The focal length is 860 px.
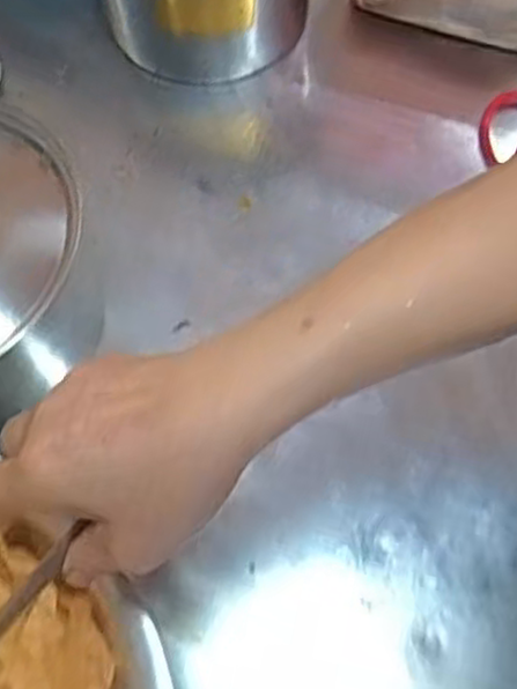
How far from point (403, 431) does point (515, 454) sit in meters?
0.070

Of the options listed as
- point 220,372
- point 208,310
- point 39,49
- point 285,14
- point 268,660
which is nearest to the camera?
point 220,372

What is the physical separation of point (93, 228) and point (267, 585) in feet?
0.882

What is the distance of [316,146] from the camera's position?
0.657 m

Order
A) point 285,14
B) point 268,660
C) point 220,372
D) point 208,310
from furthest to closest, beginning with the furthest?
1. point 285,14
2. point 208,310
3. point 268,660
4. point 220,372

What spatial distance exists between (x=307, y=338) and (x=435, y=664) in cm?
27.0

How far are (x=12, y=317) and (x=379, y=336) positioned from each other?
27.8 cm

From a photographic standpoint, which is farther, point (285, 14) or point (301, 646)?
point (285, 14)

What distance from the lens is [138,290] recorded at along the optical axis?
0.612 meters

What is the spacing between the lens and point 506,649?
52.6 centimetres

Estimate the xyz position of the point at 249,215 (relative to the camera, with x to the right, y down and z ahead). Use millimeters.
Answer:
(-7, -99, 636)

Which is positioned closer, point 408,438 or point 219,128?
point 408,438

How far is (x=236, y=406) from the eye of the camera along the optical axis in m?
0.344

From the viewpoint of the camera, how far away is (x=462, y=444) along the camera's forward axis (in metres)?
0.562

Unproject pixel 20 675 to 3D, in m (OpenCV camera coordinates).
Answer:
(-0.122, 0.165, 0.464)

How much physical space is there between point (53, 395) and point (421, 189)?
1.217ft

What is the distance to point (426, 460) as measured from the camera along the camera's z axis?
1.832 ft

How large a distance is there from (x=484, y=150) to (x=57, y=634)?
0.457 meters

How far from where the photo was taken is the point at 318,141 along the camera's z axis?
25.90 inches

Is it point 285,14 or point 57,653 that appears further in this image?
point 285,14

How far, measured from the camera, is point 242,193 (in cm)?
64.7

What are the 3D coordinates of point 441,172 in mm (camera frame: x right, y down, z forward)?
(139, -132, 640)

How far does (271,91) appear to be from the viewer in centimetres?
68.0
